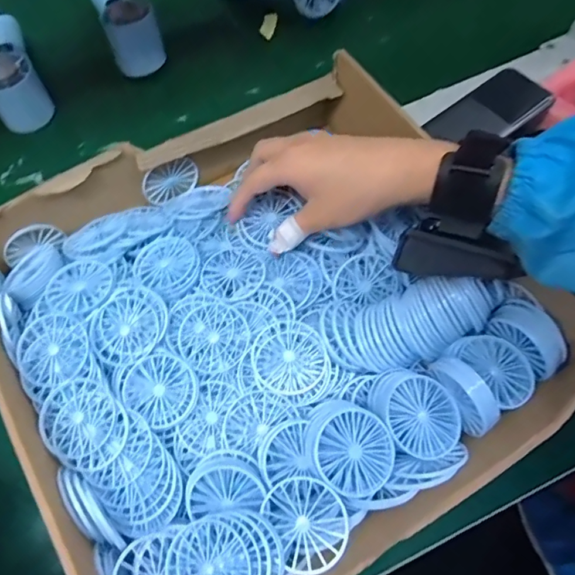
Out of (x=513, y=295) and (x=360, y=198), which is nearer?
(x=360, y=198)

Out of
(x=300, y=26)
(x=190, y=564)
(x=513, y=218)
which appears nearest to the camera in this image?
(x=190, y=564)

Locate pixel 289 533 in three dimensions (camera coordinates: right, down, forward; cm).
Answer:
(0.1, 14.2, 26.3)

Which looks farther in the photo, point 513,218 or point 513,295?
point 513,295

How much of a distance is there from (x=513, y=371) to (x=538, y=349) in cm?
2.1

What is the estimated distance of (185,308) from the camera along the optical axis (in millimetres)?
338

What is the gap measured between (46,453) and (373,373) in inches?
8.84

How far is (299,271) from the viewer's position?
0.36 metres

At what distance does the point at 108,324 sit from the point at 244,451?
0.13m

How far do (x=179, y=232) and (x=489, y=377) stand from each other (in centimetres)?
25.7

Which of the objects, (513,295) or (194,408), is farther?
(513,295)

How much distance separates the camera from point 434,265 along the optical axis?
1.045 ft

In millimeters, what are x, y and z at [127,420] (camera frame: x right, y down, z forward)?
(-107, 89, 295)

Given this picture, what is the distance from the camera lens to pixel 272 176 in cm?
32.9

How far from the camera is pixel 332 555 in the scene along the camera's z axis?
0.26m

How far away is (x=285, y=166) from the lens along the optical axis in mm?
322

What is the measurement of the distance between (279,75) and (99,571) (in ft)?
1.57

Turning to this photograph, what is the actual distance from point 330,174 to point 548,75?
341 millimetres

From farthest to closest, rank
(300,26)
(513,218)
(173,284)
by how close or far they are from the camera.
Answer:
1. (300,26)
2. (173,284)
3. (513,218)

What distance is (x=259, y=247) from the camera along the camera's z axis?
368mm

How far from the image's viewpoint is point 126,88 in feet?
1.59

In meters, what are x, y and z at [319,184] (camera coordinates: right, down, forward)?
(0.021, -0.070, 0.320)

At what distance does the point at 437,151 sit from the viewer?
0.29 m
